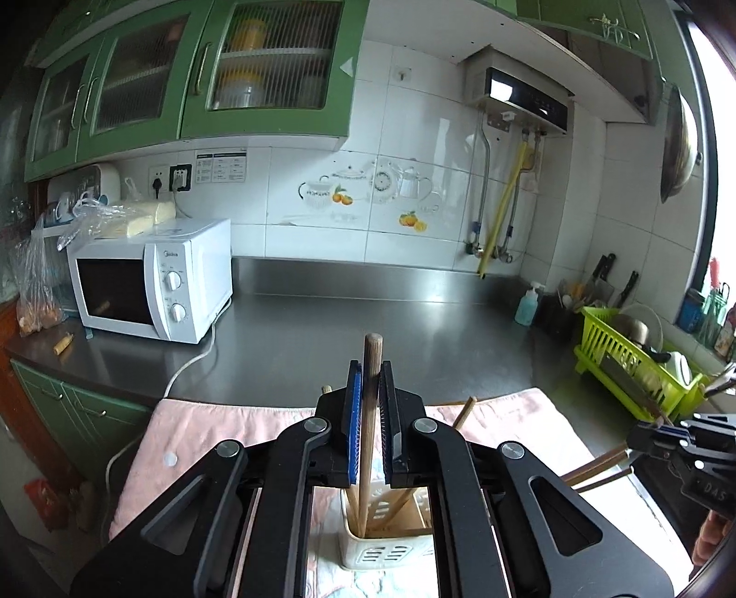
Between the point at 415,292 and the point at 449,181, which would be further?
the point at 415,292

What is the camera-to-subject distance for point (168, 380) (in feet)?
1.492

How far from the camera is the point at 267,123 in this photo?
0.455 meters

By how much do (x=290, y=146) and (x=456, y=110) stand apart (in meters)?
0.560

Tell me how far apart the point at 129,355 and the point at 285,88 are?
0.739 m

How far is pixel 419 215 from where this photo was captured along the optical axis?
3.008 ft

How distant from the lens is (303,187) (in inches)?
32.13

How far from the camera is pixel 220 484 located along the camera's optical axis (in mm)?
51

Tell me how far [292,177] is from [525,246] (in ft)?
2.983

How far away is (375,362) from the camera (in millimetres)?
116

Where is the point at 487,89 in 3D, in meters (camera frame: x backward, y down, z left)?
(-0.605, -0.600, -0.337)

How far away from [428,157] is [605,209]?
0.754 m

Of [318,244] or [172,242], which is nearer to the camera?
[172,242]

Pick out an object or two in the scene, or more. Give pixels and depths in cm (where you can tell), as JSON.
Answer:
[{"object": "white microwave", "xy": [152, 281], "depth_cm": 47.0}, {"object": "wooden stick", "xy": [368, 437]}, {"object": "white slotted utensil holder", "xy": [386, 542]}, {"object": "green dish rack", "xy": [640, 368]}, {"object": "steel counter", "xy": [365, 327]}]

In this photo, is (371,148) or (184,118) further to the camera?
(371,148)

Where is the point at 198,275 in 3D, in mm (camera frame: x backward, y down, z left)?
(-551, -49, 386)

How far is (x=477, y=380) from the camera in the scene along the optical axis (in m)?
0.612

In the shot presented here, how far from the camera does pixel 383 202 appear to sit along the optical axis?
88.0cm
